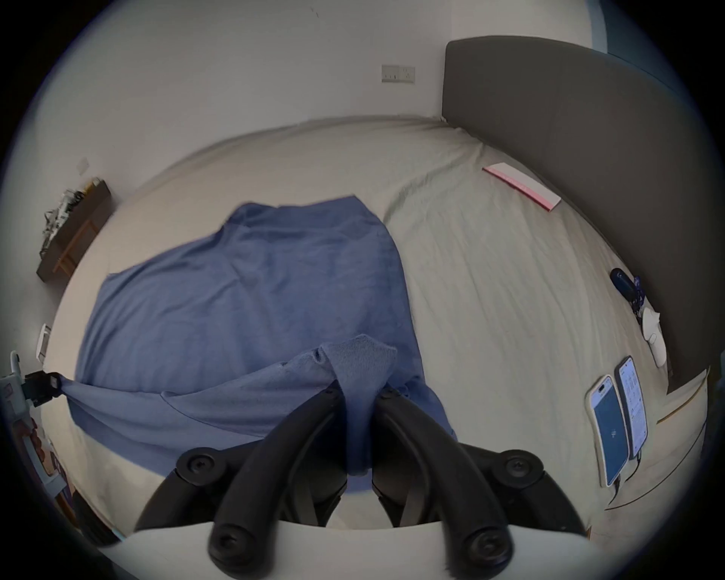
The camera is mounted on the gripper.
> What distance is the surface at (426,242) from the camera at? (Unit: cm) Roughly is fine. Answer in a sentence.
It's roughly 28 centimeters from the lens.
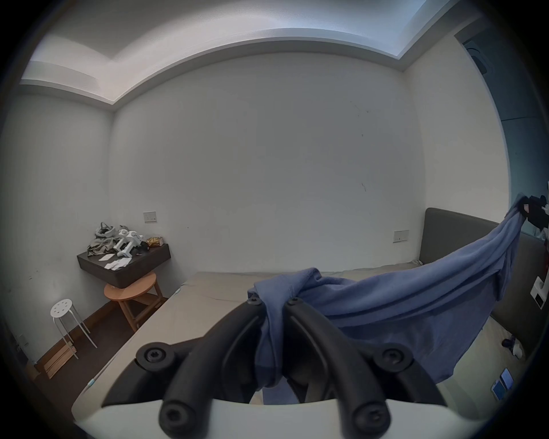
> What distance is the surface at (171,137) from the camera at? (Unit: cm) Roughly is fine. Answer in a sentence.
It's roughly 107 centimeters from the lens.
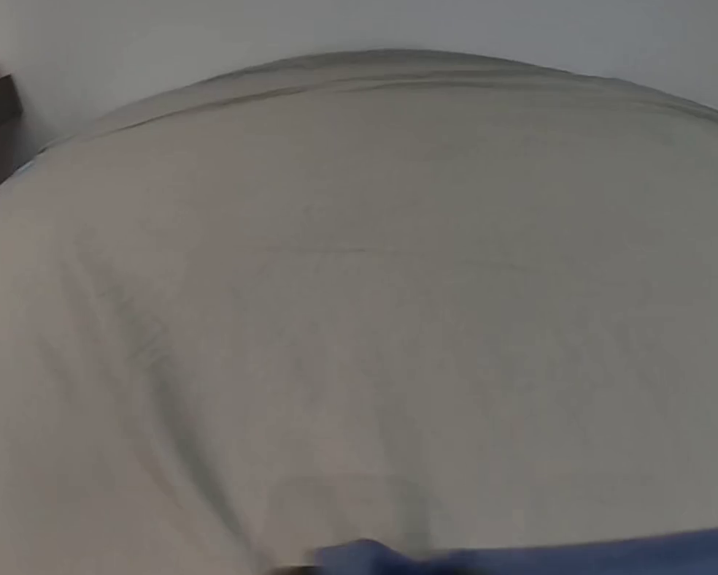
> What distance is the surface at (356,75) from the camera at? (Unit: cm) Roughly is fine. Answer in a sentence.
It's roughly 67 centimeters from the lens.
